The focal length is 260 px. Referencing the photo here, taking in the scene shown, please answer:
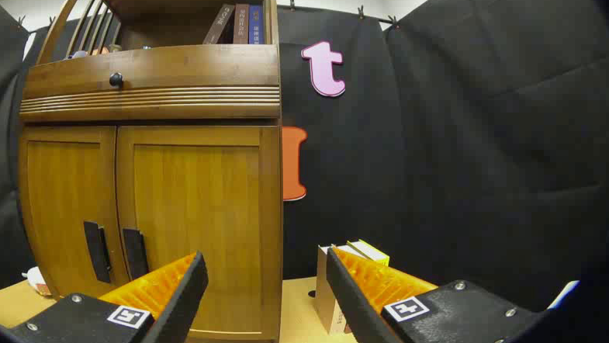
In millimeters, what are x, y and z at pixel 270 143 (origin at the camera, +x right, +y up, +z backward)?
(-57, 54, -410)

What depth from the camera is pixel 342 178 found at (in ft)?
3.593

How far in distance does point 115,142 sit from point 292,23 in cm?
111.3

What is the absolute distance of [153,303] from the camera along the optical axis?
0.082m

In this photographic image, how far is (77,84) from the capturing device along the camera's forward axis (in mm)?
293

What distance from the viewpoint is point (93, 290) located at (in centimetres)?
33.0

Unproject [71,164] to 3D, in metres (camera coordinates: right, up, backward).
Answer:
(-0.428, -0.005, -0.312)

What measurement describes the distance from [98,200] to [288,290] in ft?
2.693

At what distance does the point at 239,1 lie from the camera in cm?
65.0

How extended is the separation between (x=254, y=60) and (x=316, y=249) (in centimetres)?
93.2

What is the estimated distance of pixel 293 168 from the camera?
1.034 m

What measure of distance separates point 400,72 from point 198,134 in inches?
48.46

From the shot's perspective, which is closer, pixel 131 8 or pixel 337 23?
pixel 131 8

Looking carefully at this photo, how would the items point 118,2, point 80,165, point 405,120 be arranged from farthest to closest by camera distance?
point 405,120
point 118,2
point 80,165

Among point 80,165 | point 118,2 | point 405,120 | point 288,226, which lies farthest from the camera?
point 405,120

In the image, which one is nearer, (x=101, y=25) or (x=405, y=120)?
(x=101, y=25)

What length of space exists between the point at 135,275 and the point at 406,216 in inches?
45.65

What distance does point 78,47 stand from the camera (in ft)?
1.376

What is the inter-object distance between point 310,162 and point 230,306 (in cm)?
75.5

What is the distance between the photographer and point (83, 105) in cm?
30.0

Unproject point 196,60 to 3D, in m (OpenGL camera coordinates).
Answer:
(-0.189, 0.224, -0.369)

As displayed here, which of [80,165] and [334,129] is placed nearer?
[80,165]

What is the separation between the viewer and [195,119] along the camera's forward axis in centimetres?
38.5
